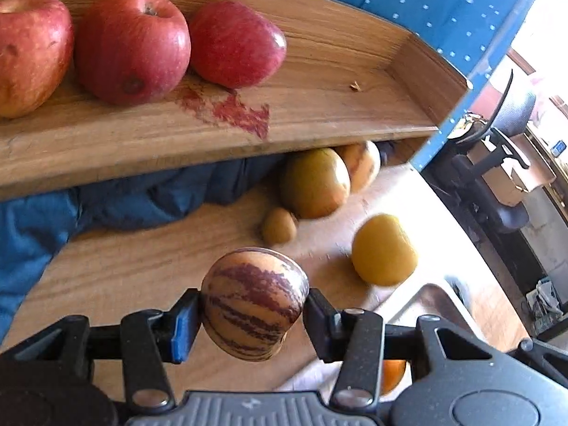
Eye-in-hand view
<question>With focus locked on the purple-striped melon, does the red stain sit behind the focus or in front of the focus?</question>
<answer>behind the focus</answer>
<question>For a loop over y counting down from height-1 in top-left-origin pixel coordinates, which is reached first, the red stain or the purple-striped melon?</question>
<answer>the purple-striped melon</answer>
